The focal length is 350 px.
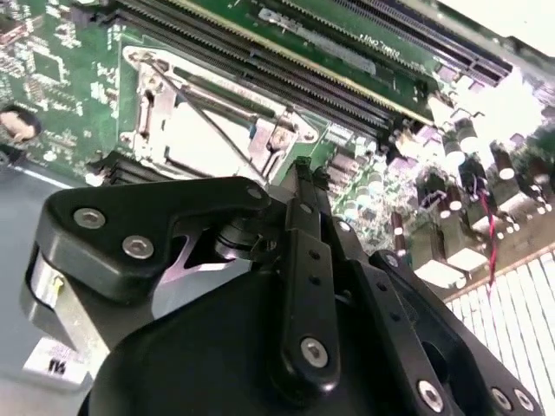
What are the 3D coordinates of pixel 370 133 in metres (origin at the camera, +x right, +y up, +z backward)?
(0.045, 0.035, -0.165)

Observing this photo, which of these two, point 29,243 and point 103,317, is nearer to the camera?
point 103,317

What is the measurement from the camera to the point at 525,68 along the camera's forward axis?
70 millimetres

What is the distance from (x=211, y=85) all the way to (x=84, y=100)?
0.08 meters

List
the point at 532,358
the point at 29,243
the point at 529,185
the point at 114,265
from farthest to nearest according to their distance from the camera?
the point at 29,243, the point at 529,185, the point at 532,358, the point at 114,265

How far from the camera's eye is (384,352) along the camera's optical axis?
0.233 ft

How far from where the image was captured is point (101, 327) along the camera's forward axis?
66 mm

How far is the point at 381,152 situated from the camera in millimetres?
160

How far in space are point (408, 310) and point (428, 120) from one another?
0.224 feet

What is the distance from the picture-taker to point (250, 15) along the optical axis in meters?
0.12

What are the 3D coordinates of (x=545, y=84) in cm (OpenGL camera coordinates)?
(10.9, 4.9, -13.7)

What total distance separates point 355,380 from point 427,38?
119mm

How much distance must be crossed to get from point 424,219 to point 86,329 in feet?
0.62

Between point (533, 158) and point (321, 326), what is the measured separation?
155mm

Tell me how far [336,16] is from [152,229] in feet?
0.36

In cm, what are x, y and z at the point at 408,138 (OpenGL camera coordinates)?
(5.7, 3.0, -14.9)

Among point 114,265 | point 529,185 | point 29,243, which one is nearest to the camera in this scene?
point 114,265

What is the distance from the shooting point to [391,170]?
18.5cm

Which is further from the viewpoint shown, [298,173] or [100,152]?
[100,152]

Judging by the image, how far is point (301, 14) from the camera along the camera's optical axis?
0.443ft

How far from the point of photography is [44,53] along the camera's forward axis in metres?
0.17

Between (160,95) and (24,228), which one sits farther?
(24,228)

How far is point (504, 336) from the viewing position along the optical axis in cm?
15.8
